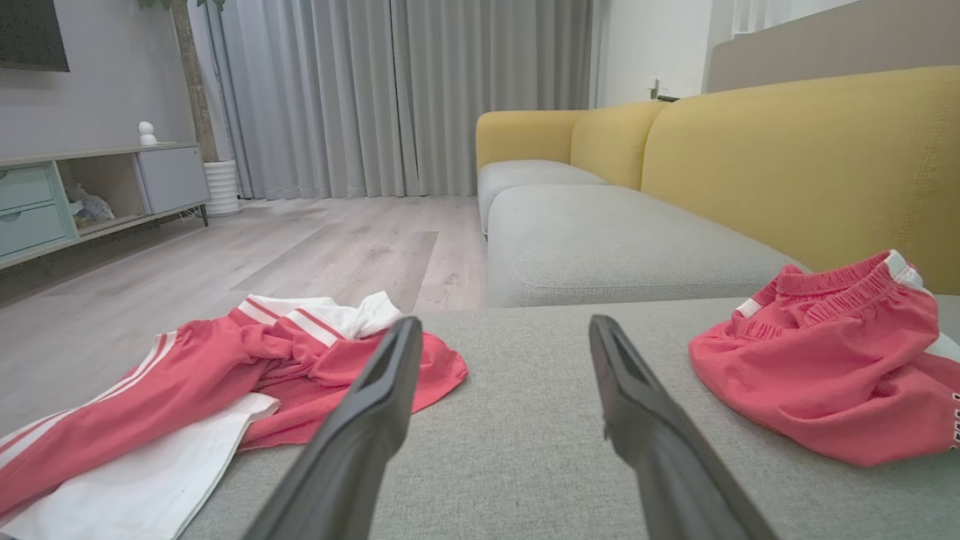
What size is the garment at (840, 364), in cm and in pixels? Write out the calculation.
Physical size ≈ 15.5 cm
Opposite edges: (773, 281), (914, 455)
Apparent size = √((914 − 773)² + (455 − 281)²) = 224 px
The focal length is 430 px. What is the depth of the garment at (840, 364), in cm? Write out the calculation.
Distance = focal length × physical size ÷ apparent size = 430 × 15.5 ÷ 224 = 29.8 cm
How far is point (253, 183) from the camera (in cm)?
355.3
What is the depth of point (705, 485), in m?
0.064
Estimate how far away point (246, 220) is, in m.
2.776
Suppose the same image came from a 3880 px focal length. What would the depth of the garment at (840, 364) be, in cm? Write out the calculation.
Distance = focal length × physical size ÷ apparent size = 3880 × 15.5 ÷ 224 = 268.5 cm
